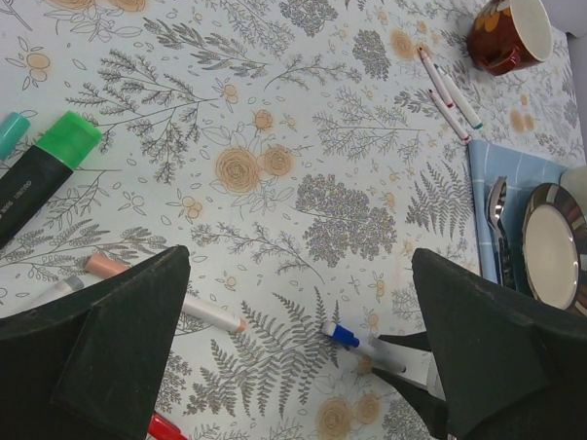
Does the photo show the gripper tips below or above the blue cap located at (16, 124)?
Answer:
below
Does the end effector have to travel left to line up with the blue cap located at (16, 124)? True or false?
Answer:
true
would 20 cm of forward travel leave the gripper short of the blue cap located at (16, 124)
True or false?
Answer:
false
